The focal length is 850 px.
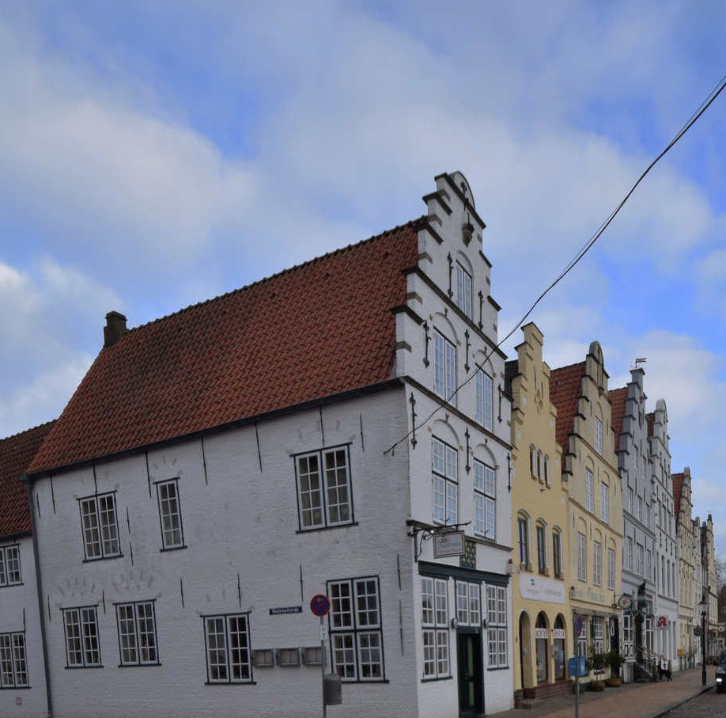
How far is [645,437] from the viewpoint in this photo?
4626cm

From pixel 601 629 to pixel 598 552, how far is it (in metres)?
3.06

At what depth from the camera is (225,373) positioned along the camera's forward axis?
2195 centimetres

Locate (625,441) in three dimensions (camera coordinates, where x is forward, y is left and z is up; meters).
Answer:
(40.05, -12.57, -3.94)

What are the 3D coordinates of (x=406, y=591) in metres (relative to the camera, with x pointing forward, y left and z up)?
(17.11, -0.90, -4.74)

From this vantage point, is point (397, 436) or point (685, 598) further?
point (685, 598)

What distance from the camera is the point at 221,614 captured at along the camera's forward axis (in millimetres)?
19897

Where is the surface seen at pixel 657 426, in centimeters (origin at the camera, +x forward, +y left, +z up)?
(5020, -1772, -404)

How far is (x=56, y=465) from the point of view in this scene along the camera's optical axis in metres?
24.3

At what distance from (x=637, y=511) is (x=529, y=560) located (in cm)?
1927

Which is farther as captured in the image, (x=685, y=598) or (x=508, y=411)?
(x=685, y=598)

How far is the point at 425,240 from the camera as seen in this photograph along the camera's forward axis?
65.0 ft

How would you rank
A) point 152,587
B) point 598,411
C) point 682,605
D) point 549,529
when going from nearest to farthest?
point 152,587 < point 549,529 < point 598,411 < point 682,605

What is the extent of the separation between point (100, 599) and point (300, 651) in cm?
726

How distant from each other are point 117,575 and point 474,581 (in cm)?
945

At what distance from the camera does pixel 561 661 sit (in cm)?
2638

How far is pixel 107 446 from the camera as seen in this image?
914 inches

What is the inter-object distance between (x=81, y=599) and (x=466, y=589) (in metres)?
10.8

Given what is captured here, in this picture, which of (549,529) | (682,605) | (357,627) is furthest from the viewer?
(682,605)

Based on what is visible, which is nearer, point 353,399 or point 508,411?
point 353,399

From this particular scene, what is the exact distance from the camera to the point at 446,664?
1823 cm

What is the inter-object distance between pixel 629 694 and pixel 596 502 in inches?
341

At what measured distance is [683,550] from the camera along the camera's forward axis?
59431mm
